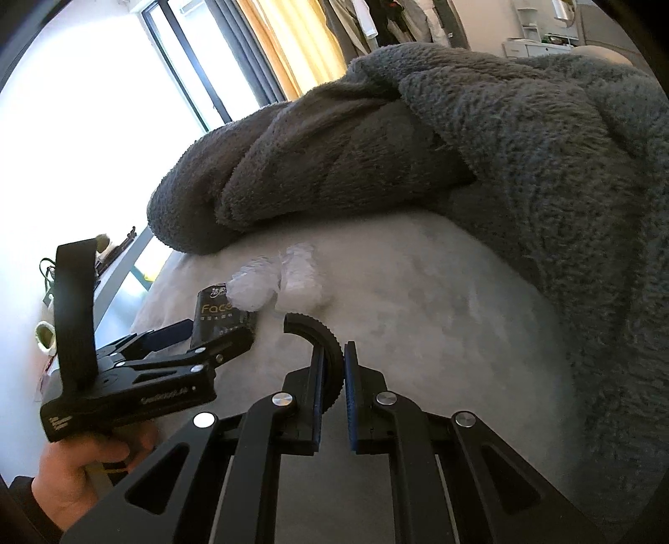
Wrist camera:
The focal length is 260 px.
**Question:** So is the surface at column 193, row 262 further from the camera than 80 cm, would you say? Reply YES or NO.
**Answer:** NO.

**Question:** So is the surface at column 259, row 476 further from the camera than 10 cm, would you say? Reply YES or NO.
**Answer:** NO.

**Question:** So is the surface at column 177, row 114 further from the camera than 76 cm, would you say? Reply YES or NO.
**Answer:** YES.

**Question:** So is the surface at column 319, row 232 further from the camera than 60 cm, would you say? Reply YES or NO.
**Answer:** NO.

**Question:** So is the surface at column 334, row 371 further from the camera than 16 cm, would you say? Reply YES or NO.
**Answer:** NO.

